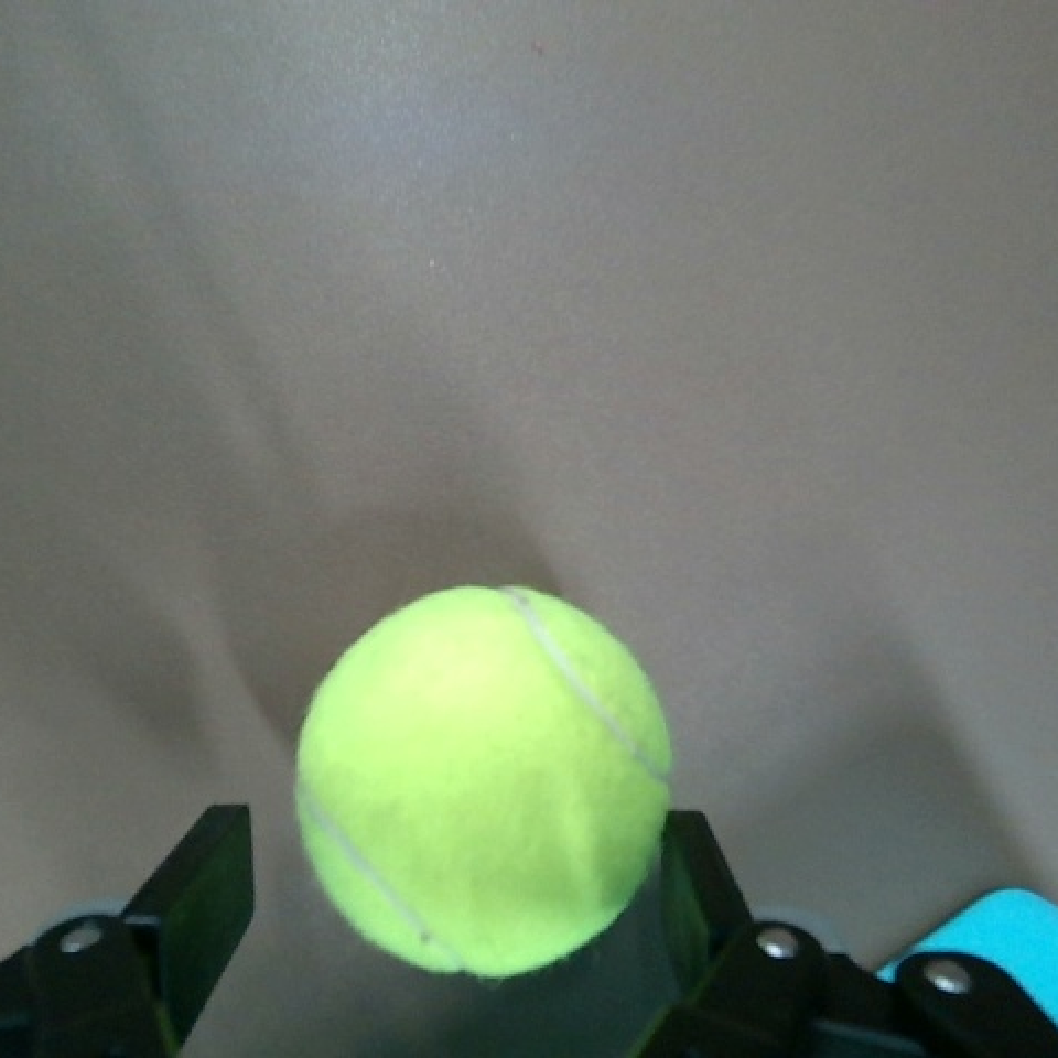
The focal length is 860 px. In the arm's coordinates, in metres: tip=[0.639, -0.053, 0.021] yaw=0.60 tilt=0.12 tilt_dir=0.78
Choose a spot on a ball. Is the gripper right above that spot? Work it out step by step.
Ball: pixel (481, 807)
Going straight down, the gripper lands at: (463, 842)
Gap right in the image ~ 0.001 m
Gap up in the image ~ 0.022 m
Image right, in the arm's axes = (cos(yaw), sin(yaw)) = (cos(0.60), sin(0.60)) = (0.825, 0.565)
Image up, in the arm's axes = (-sin(yaw), cos(yaw)) = (-0.565, 0.825)
Move = gap right * image right + gap up * image up = 0.001 * (0.825, 0.565) + 0.022 * (-0.565, 0.825) = (-0.012, 0.019) m
Goal = tip + move = (0.639, -0.053) + (-0.012, 0.019) = (0.627, -0.034) m
Distance to move = sqrt((-0.012)**2 + 0.019**2) = 0.022 m
Lined up (within 0.02 m)? 0.022 >= 0.02, so no
